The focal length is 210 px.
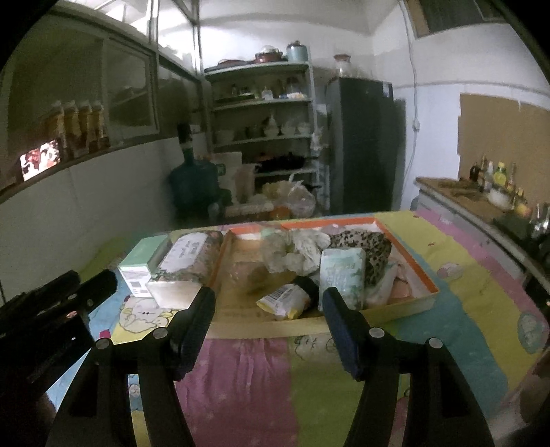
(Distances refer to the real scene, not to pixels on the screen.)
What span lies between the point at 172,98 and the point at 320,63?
5.252ft

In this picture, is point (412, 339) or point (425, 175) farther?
point (425, 175)

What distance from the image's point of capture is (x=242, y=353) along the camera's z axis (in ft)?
0.68

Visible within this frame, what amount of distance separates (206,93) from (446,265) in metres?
2.30

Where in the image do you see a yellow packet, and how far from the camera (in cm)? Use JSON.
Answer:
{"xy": [284, 303], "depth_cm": 22.3}

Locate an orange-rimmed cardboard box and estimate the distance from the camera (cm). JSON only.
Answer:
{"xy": [428, 295], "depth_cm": 19.5}

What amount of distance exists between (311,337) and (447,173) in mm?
1783

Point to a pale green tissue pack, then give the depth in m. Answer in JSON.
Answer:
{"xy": [342, 273], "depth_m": 0.224}

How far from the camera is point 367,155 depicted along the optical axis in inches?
67.60

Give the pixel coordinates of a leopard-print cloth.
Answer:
(364, 242)

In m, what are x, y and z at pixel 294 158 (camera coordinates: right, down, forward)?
(0.232, -0.746, 1.972)

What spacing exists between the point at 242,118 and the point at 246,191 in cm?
97.0

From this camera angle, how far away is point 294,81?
173.8 cm

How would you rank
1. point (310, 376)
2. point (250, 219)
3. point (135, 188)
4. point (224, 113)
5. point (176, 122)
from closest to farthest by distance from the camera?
point (310, 376) < point (135, 188) < point (250, 219) < point (176, 122) < point (224, 113)

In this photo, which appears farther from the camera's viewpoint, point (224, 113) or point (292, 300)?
point (224, 113)

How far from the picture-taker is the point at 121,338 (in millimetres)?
216

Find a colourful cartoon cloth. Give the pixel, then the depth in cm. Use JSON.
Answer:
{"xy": [248, 378], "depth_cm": 17.8}

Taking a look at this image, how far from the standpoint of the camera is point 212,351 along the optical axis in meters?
0.21

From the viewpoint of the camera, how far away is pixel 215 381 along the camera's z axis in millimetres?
175

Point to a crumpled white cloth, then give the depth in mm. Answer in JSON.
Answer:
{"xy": [299, 249], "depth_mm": 274}

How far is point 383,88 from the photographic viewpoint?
1.33 metres

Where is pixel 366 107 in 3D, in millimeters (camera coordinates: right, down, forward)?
(834, -1114, 1474)

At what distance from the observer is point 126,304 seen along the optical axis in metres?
0.28
